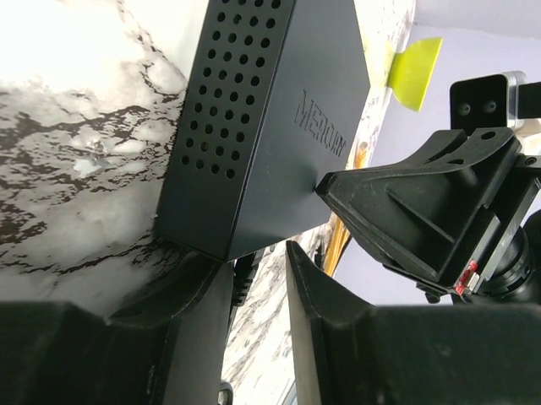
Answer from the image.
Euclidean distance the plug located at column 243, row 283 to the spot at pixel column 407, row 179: 10.3 cm
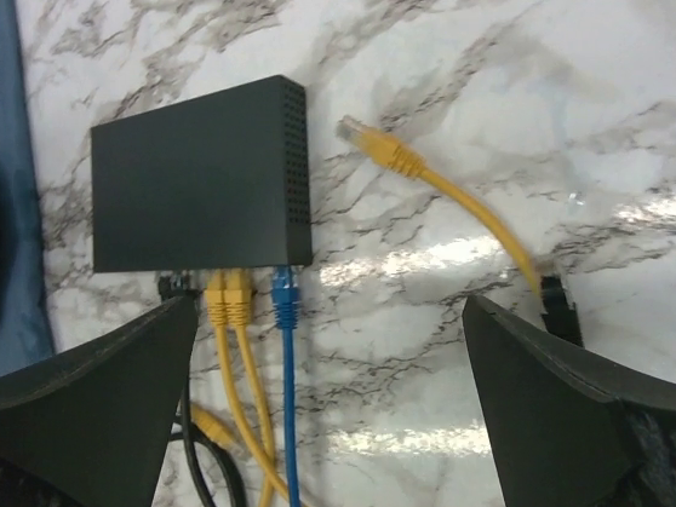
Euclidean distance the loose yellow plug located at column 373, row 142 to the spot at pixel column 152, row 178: 15.0 cm
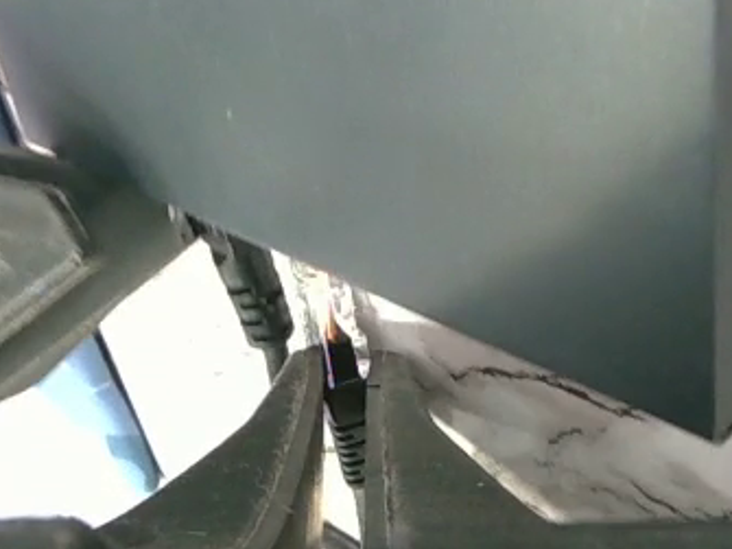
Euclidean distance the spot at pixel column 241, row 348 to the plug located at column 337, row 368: 7.7 cm
